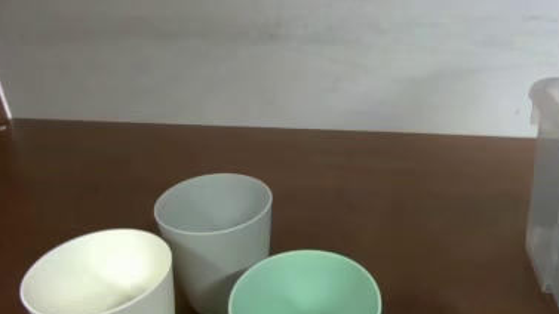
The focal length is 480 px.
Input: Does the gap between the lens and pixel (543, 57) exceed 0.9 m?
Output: no
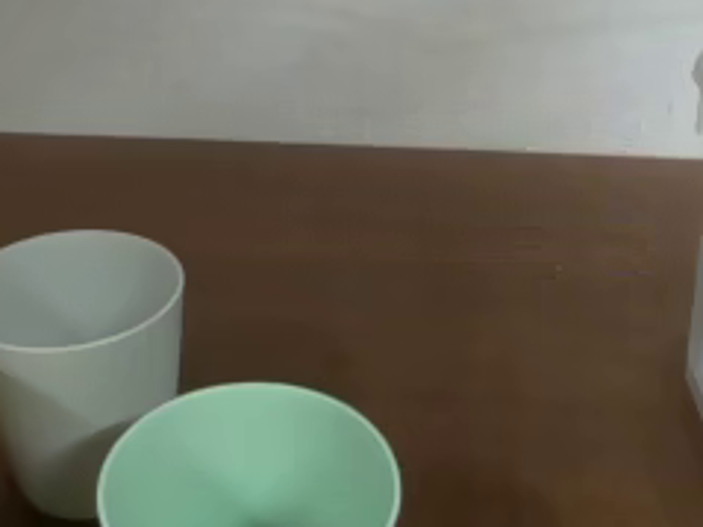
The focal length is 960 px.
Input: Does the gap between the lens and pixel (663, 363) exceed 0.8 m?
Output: no
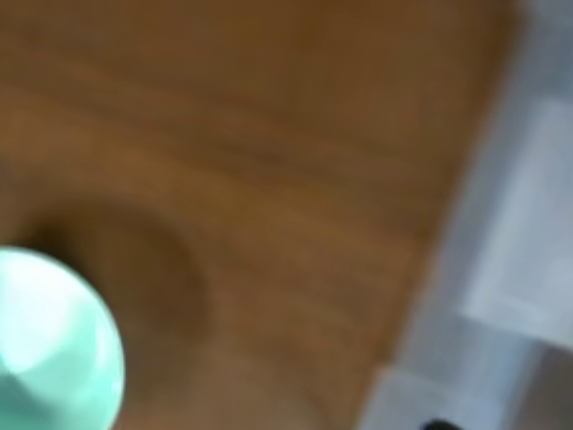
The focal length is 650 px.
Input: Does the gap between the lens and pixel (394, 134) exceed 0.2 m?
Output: yes
